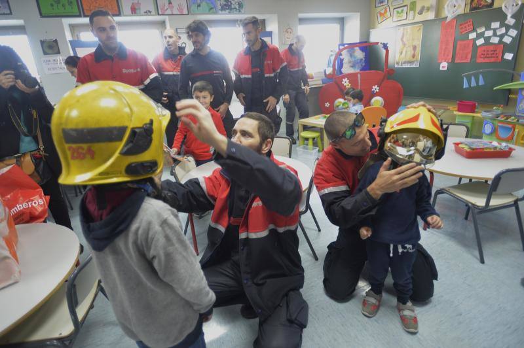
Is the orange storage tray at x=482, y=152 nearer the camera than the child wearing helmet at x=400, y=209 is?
no
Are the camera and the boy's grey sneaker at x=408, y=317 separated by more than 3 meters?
no
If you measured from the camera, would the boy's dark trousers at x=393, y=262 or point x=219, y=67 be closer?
the boy's dark trousers at x=393, y=262
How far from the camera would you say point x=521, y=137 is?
Roughly 3.19 meters from the viewpoint.
